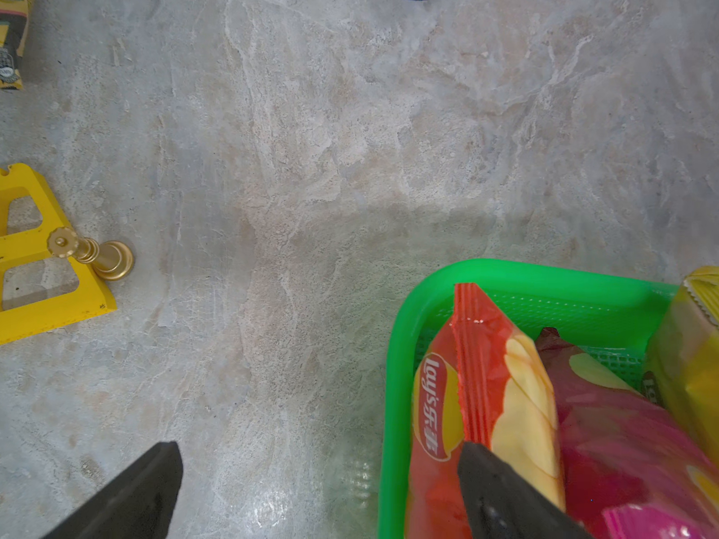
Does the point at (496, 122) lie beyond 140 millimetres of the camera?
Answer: yes
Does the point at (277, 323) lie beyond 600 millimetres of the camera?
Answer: no
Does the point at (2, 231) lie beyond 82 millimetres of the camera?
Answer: yes
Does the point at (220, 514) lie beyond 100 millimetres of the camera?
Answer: yes
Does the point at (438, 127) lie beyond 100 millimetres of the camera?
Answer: yes
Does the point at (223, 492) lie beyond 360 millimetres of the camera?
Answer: no
